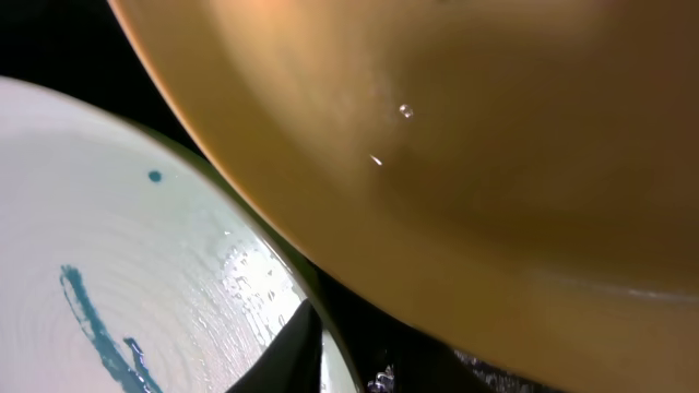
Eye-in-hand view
Is pixel (336, 265) nearer to the camera than pixel (146, 323), or the other way round? Pixel (336, 265)
Is pixel (425, 70) nearer to the camera than pixel (163, 230), or the other way round? Pixel (425, 70)
please estimate depth for pixel (288, 98)
No need to be exact. Say it as you would aloud. Seven centimetres
Check: pixel (308, 344) nearer than 20 centimetres to camera? Yes
Find the distance between pixel (624, 320) and the camera. No need to be exact. Say it as you would aloud. Seven centimetres
What's the straight distance from pixel (624, 320) over to pixel (308, 344)? No need to be exact. Say it as you would aloud. Six centimetres
Pixel (336, 265) to pixel (288, 98), how far? No need to be exact. Say it as you would aloud. Four centimetres
